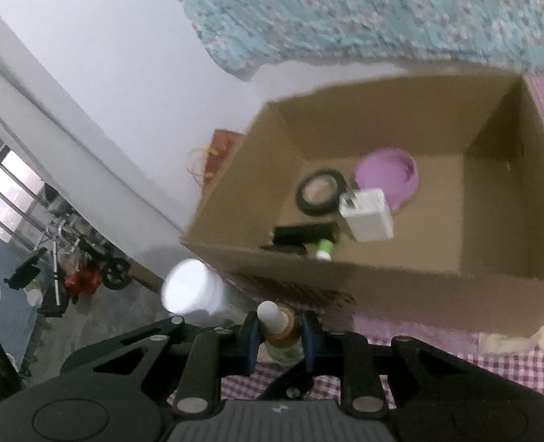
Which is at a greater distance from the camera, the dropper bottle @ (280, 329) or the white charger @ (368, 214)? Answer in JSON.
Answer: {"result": "white charger"}
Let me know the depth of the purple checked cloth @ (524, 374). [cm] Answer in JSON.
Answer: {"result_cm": 14.6}
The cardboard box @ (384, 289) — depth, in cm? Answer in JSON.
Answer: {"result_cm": 18.4}
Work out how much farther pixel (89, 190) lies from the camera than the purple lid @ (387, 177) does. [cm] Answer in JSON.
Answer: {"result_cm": 51.9}
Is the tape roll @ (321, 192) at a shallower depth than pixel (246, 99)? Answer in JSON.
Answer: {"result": true}
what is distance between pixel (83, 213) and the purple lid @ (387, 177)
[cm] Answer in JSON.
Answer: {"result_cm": 87.5}
